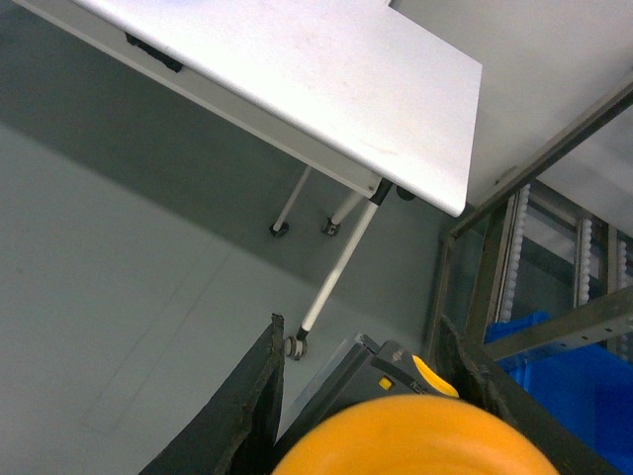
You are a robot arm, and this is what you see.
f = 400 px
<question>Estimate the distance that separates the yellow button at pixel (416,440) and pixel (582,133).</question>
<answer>roughly 51.0 in</answer>
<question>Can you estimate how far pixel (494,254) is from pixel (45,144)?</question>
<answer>It's about 55.9 in.</answer>
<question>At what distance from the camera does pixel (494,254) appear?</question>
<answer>49.4 in.</answer>
